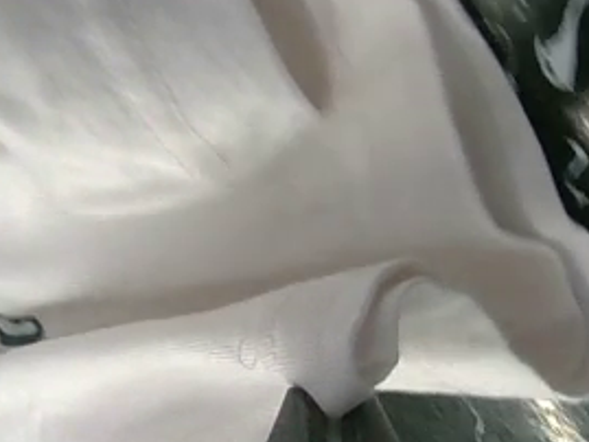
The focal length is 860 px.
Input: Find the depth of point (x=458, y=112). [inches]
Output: 6 inches.
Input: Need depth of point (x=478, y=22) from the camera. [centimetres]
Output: 14 centimetres.
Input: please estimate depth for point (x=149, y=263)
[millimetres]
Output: 213 millimetres.
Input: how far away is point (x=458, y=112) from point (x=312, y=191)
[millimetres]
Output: 36 millimetres.
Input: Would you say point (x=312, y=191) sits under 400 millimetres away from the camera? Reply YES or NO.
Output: YES.
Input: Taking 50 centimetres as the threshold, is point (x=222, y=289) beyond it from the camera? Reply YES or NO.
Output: NO.
